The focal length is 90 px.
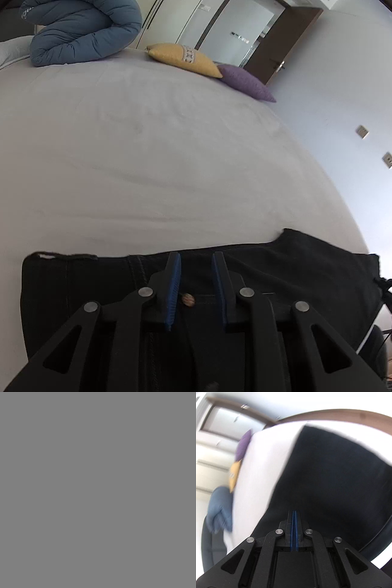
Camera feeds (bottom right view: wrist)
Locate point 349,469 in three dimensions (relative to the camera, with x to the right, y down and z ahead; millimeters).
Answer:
(102, -38, 146)

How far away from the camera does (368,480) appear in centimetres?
12.3

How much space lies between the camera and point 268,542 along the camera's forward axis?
0.223 feet

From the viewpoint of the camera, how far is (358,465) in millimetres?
137

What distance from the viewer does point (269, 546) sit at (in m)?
0.06

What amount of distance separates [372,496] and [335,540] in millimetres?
108

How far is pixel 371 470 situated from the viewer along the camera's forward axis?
0.12 metres

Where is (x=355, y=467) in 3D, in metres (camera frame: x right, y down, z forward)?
(0.113, -0.042, 0.141)

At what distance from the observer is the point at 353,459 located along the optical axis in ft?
0.47

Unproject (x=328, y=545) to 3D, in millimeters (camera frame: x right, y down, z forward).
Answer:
(31, 50, 69)

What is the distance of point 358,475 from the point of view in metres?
0.14

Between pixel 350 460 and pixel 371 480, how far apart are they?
57mm

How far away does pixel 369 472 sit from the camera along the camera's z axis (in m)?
0.12

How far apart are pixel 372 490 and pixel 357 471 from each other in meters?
0.04

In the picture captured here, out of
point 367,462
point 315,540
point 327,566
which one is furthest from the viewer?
point 367,462

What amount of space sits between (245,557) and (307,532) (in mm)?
60

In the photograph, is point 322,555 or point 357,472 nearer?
point 322,555

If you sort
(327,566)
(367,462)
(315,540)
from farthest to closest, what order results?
(367,462)
(315,540)
(327,566)

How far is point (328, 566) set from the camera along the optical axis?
4.1cm

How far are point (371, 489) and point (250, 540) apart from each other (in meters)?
0.18

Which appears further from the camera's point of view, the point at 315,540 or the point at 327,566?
the point at 315,540
